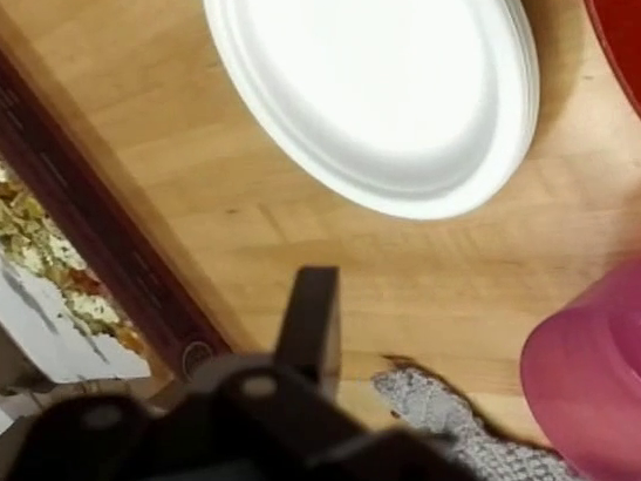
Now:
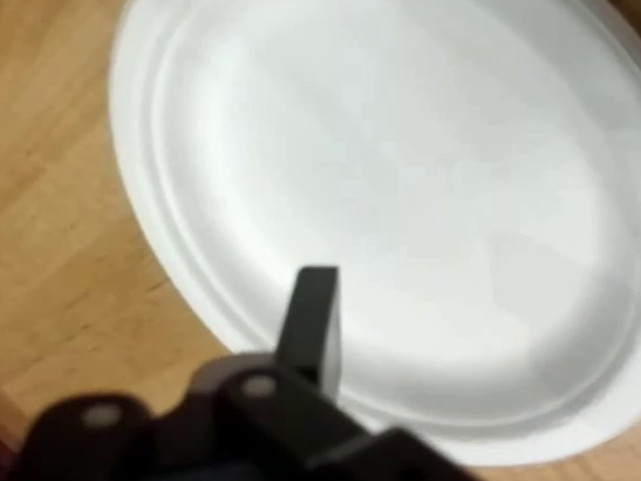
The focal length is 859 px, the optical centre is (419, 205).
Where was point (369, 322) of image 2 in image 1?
[342, 118]
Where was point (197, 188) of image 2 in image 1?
[249, 6]
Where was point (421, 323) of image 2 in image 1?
[375, 122]
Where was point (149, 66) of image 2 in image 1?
out of view
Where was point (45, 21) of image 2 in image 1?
out of view
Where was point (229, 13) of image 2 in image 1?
out of view
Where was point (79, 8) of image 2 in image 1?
out of view
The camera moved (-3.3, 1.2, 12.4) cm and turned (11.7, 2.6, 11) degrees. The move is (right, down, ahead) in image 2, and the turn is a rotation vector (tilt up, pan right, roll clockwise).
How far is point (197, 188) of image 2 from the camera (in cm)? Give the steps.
Same point in image 1: (249, 6)
Lens distortion: small
Without the rotation = (249, 6) rotated by (-11.7, -2.6, -11) degrees = (194, 222)
Shift in y = 222 - 188 = 34 px
Pixels from centre = 222 - 205 = 17 px
Depth = (focal length · move down - pixels from centre · move ahead) / shift = (859 · 1.2 - 17 · 12.4) / 34 = (1030.8 - 210.8) / 34 = 820 / 34 = 24.1 cm
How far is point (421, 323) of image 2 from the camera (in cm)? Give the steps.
Same point in image 1: (375, 122)
Lens distortion: small
Without the rotation = (375, 122) rotated by (-11.7, -2.6, -11) degrees = (338, 311)
Shift in x = 338 - 421 = -83 px
Pixels from centre = 338 - 419 = -81 px
Depth = (focal length · move right - pixels from centre · move ahead) / shift = (859 · (-3.3) - (-81) · 12.4) / (-83) = (-2834.7 - (-1004.4)) / (-83) = -1830.3 / (-83) = 22.1 cm
